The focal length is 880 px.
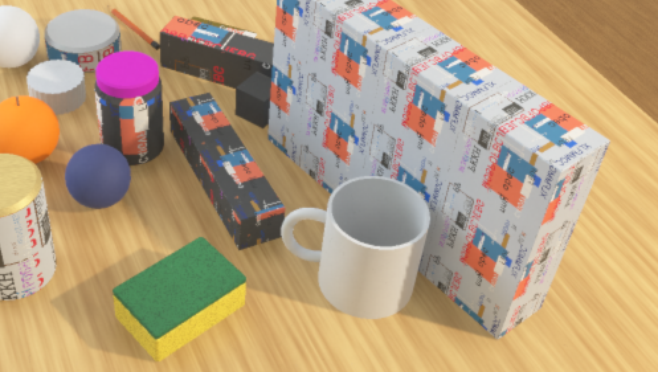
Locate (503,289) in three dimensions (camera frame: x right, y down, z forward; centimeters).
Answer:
(14.0, 8.3, 72.3)

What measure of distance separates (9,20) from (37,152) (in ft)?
0.605

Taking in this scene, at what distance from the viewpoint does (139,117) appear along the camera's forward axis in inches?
32.20

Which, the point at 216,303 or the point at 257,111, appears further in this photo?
the point at 257,111

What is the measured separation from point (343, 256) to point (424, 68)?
0.164 meters

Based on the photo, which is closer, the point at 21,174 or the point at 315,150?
the point at 21,174

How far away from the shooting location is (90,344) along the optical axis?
710 mm

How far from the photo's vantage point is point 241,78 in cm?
95.5

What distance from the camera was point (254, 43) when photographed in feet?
3.124

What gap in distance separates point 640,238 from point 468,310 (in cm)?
20.5

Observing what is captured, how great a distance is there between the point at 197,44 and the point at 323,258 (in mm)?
320

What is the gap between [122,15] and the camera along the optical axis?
1.041 metres

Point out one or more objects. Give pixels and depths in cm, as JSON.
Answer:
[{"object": "box", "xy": [430, 138], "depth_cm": 71.2}, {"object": "can", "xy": [82, 37], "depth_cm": 95.3}, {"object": "sponge", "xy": [179, 298], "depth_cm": 70.7}]

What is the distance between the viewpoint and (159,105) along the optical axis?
0.833 meters

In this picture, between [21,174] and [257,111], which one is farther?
[257,111]

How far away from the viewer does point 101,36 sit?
958 mm

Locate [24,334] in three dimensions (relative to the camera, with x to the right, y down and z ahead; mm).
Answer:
(-251, 123, 710)

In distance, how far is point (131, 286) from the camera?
2.330 ft
